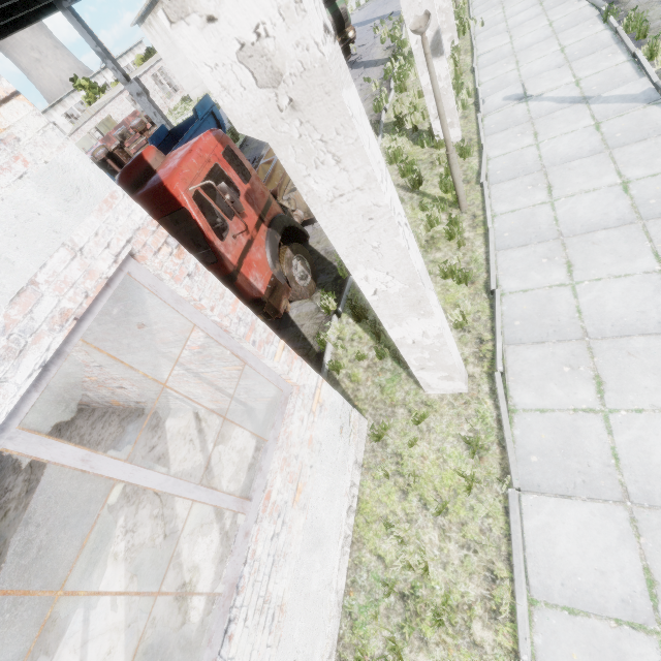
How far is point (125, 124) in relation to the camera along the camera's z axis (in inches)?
1377

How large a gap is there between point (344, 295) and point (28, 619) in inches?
279

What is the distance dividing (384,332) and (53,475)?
704cm

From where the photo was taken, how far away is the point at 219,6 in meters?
1.72

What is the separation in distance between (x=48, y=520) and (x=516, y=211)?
1016cm

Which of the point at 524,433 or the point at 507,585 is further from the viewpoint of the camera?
the point at 524,433

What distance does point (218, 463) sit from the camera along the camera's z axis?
4.67 meters

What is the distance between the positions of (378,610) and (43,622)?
4.61 m

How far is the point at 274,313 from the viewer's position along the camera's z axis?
20.6ft

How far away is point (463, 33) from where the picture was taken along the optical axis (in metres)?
12.3

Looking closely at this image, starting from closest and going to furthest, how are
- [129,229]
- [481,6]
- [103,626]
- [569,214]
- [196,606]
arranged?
[129,229] → [196,606] → [103,626] → [569,214] → [481,6]

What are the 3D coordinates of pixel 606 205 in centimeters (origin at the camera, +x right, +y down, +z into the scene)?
(454, -206, 543)

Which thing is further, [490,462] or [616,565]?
[490,462]

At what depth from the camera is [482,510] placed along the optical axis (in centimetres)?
391

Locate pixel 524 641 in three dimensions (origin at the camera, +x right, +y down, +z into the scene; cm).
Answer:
(181, 291, 308)

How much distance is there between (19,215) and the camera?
1.78 metres

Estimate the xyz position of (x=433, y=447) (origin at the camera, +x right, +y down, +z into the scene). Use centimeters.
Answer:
(142, 162, 458)

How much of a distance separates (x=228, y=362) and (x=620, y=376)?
4.66 metres

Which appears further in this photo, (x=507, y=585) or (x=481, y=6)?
(x=481, y=6)

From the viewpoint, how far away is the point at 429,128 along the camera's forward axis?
8898mm

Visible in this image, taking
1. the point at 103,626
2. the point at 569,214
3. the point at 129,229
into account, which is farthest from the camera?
the point at 569,214

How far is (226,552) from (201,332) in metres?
2.66

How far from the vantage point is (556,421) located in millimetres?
4066
